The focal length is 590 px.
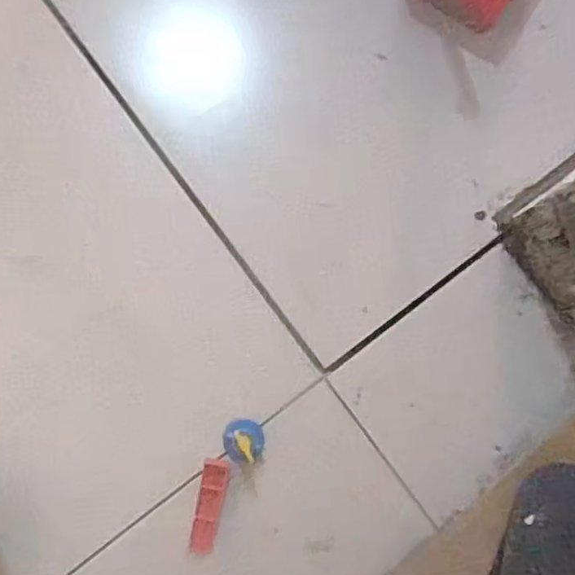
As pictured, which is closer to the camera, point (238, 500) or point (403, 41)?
point (238, 500)

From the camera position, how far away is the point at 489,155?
0.551 metres

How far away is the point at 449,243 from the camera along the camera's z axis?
53.0 centimetres

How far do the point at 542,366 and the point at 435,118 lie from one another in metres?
0.240

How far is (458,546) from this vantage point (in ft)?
1.584

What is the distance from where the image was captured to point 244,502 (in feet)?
1.600

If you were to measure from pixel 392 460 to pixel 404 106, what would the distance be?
0.315 metres

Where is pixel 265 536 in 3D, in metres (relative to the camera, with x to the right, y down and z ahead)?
(-0.018, 0.202, 0.488)

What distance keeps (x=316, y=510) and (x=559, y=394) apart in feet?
0.747

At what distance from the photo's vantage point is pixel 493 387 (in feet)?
1.680

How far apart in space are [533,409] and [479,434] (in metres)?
0.052

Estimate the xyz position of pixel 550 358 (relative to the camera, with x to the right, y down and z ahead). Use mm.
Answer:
(225, 61, 519)

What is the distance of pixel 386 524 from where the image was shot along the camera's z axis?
492mm

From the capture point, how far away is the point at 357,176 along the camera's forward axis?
0.538 meters

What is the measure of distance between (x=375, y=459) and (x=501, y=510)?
0.345ft

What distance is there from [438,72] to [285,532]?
42.5 centimetres

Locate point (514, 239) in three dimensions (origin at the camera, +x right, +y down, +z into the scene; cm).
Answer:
(19.7, -4.2, 52.3)

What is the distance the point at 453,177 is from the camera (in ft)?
1.784

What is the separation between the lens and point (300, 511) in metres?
0.493
